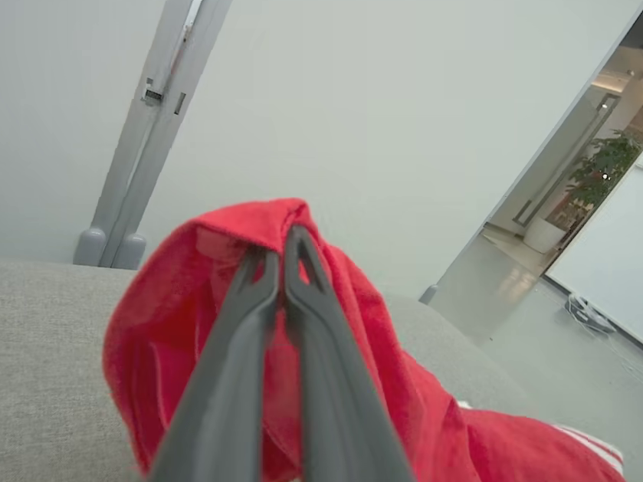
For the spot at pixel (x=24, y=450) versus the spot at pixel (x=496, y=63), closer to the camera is the spot at pixel (x=24, y=450).
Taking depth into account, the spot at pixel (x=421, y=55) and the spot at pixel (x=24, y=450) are eighty centimetres apart.
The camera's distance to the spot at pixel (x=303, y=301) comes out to eight centimetres.
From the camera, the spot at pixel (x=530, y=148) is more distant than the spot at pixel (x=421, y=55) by thirty-eight centimetres.
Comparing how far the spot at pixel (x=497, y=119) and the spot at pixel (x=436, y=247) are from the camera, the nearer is the spot at pixel (x=497, y=119).
